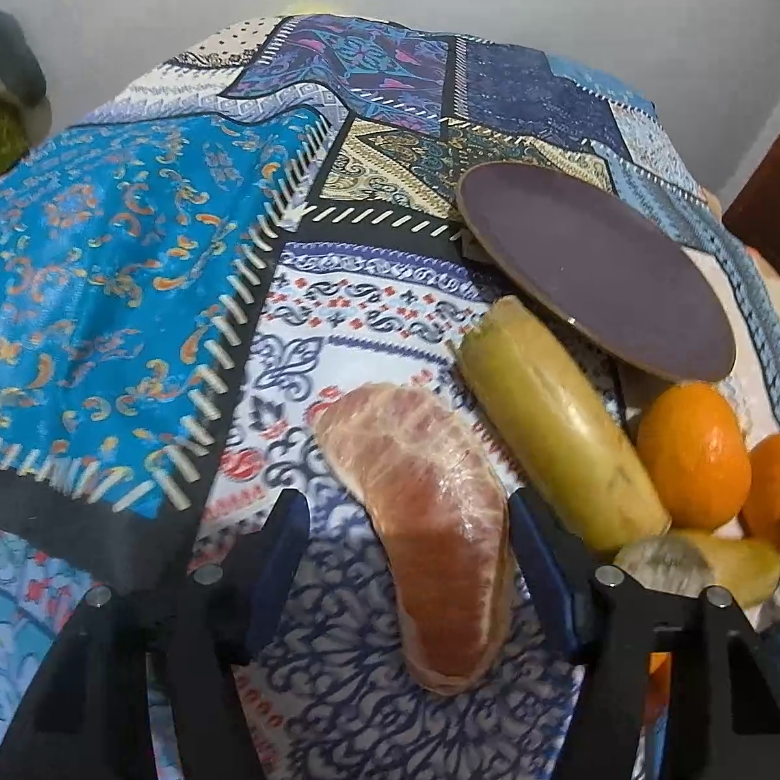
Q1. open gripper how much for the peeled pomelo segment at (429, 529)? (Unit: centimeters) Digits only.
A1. 3.8

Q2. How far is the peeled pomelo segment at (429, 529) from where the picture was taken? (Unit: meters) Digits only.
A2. 0.105

